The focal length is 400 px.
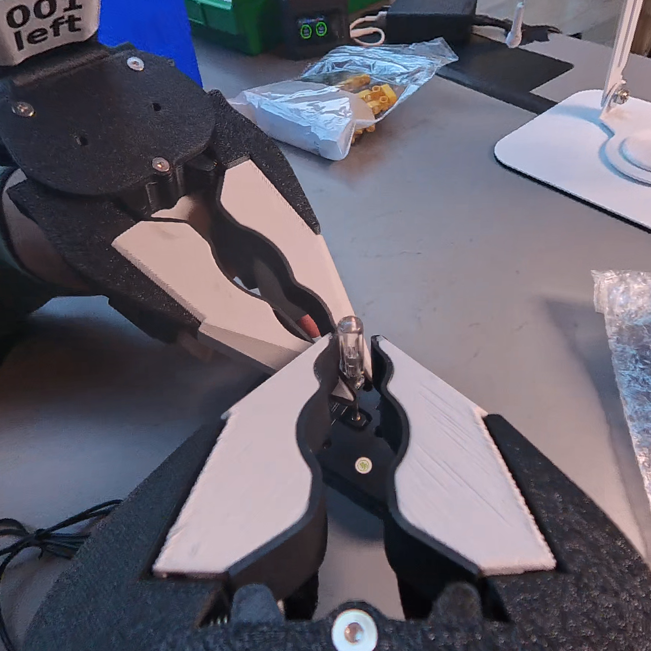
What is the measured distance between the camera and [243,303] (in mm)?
151

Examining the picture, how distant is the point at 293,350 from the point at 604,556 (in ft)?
0.371

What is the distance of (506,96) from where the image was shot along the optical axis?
0.422 metres

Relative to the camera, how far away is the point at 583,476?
0.170 meters

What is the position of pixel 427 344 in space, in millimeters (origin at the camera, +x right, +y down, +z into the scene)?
(63, 13, 234)

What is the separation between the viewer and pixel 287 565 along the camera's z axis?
0.064 m

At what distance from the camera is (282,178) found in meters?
0.177

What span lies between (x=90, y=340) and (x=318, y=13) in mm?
453

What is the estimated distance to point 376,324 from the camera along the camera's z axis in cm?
24.9

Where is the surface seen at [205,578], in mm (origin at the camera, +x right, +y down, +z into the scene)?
(-19, 40, 60)

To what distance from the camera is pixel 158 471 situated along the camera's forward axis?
0.081 metres

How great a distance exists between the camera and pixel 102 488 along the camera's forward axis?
0.659 feet

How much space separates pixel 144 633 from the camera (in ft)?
0.171

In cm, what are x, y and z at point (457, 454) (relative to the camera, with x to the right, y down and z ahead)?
(2.9, 2.8, 8.0)
